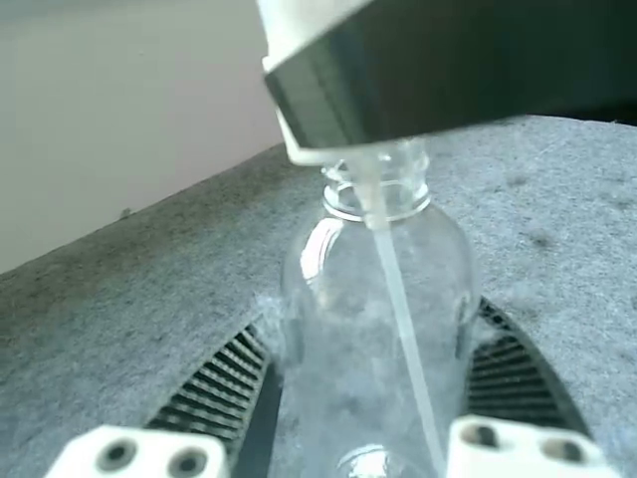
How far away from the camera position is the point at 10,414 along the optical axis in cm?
27.6

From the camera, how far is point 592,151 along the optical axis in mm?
483

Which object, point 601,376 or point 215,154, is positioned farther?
point 215,154

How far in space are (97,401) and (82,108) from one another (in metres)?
0.285

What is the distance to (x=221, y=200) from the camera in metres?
0.493

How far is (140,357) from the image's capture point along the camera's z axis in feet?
1.001

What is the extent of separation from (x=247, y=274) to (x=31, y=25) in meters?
0.280

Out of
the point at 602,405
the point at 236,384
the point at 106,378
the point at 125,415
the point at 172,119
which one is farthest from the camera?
the point at 172,119

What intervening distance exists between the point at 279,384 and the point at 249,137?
1.659 feet

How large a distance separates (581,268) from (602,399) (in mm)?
118

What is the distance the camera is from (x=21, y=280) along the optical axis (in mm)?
405

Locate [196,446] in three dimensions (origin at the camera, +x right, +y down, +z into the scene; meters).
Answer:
(-0.021, 0.036, 0.077)

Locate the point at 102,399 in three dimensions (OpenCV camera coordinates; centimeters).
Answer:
(-13.3, 10.0, 27.8)

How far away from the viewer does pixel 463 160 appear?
1.663 feet

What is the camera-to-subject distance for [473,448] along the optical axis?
69 mm

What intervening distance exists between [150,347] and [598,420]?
10.69 inches

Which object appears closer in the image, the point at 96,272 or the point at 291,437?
the point at 291,437

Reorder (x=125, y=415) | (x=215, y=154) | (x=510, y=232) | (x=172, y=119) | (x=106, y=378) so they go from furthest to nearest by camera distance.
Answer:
(x=215, y=154) > (x=172, y=119) > (x=510, y=232) > (x=106, y=378) > (x=125, y=415)

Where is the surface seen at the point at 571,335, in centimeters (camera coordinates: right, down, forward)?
(15.4, 5.9, 27.5)

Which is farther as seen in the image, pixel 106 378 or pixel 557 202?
pixel 557 202

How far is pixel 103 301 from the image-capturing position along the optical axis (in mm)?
364

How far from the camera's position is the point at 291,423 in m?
0.247

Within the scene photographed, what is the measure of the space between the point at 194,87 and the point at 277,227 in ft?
0.659
